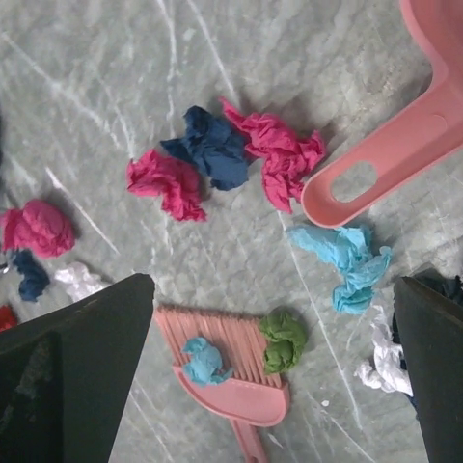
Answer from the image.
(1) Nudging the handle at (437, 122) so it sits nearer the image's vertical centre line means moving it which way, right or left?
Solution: left
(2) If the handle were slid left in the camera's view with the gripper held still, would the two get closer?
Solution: yes
